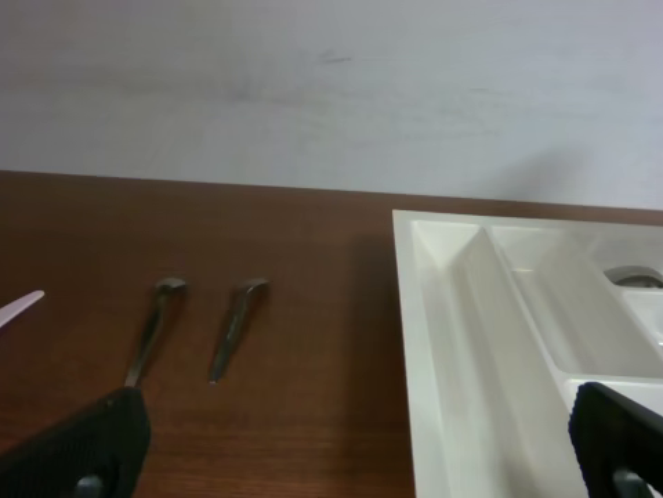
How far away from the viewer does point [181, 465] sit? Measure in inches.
10.6 inches
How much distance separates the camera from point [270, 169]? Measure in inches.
24.4 inches
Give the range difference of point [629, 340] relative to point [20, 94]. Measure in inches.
-11.1 inches
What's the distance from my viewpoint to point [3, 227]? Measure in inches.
20.2 inches
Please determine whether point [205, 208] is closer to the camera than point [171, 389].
nope
